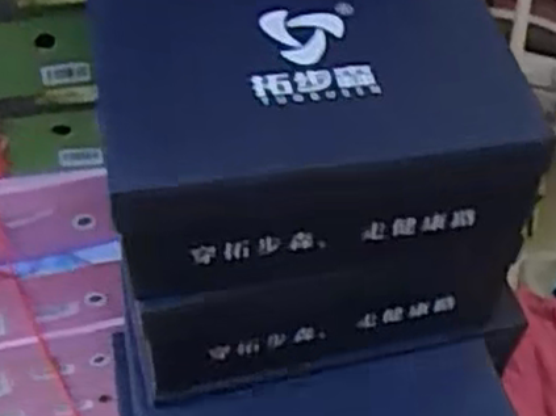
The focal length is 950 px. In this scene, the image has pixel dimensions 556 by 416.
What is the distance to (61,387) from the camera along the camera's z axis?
1.19 m

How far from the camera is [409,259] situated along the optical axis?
2.276 ft

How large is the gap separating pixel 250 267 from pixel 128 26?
21.8 cm

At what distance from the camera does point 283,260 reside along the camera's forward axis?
0.66m

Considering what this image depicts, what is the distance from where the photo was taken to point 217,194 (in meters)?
0.58

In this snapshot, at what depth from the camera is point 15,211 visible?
3.174ft

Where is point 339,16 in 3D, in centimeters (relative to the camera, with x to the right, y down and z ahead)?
(4.6, -13.9, 69.2)

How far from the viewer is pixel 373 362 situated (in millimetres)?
768

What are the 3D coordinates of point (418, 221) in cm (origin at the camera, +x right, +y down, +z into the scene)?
(10.0, 0.9, 65.9)

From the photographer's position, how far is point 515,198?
67.8 centimetres

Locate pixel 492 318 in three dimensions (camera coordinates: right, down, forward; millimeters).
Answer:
(182, 94, 787)

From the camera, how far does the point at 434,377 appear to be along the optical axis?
0.77 m

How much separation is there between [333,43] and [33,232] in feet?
1.47

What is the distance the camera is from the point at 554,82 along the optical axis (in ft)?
3.79
